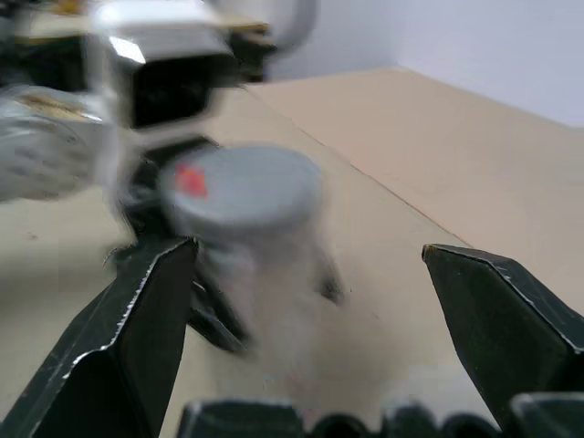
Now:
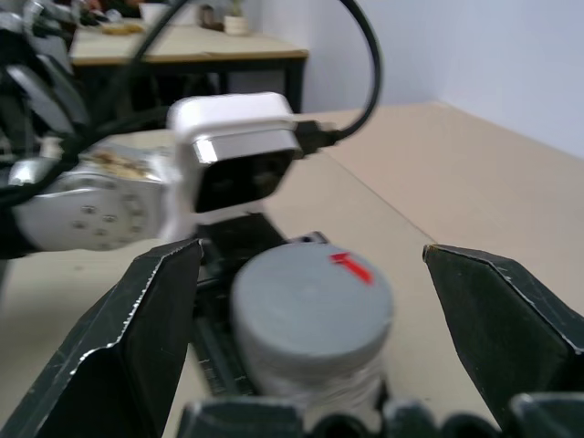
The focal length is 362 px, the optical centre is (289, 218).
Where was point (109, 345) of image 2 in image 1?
on the gripper
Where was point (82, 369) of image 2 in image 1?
on the gripper
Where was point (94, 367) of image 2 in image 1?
on the gripper
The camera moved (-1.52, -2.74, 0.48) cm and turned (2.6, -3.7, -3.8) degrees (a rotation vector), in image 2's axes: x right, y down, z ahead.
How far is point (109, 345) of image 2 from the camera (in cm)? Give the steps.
In image 1: it moves with the camera, so can't triangulate
Depth by eye: about 5.7 cm
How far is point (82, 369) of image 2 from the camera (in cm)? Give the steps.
In image 1: it moves with the camera, so can't triangulate
Depth by eye: about 5.5 cm
